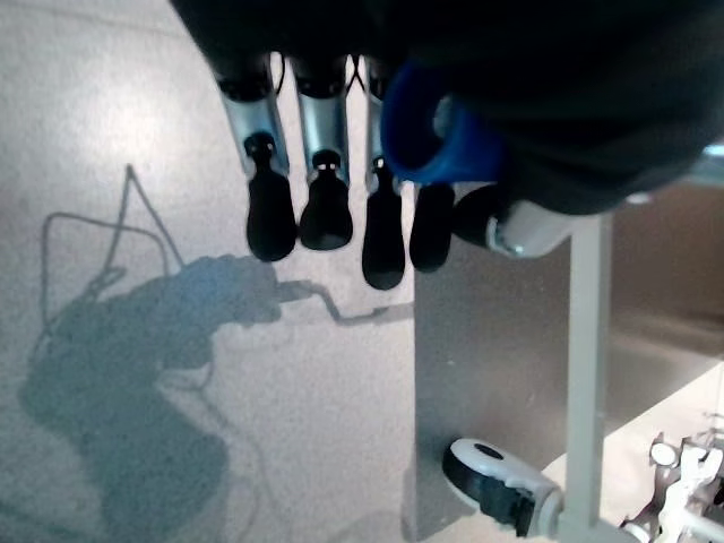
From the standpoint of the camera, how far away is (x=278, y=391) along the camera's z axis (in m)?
0.402

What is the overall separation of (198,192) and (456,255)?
338 millimetres

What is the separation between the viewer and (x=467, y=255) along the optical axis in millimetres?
519

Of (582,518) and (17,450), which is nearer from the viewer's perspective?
(17,450)

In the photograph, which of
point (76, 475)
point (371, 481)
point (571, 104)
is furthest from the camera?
point (371, 481)

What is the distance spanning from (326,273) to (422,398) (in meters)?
0.229

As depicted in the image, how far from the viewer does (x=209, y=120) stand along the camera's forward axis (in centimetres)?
35.6

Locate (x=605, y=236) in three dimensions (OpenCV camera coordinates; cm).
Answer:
(25.5, -5.3, 38.4)

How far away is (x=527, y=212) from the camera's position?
81 mm

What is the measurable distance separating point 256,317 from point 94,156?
0.201m

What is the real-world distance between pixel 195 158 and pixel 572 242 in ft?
1.328

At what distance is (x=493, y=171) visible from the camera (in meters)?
0.079

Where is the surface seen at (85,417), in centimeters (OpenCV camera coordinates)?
(-25.3, 11.8, 31.5)

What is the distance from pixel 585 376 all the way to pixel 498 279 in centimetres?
20.3

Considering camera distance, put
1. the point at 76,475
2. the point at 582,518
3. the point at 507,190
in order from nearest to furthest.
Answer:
the point at 507,190
the point at 76,475
the point at 582,518

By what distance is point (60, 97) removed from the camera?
11.72 inches

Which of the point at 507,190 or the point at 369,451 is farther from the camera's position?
the point at 369,451

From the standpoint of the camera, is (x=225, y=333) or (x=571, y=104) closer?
(x=571, y=104)

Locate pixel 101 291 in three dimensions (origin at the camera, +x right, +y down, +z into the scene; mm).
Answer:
(-240, 5, 319)

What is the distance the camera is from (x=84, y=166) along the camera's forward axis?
0.308m

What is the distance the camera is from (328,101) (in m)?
0.115

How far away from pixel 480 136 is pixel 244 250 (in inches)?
13.47

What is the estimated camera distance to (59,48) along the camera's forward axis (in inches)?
11.63
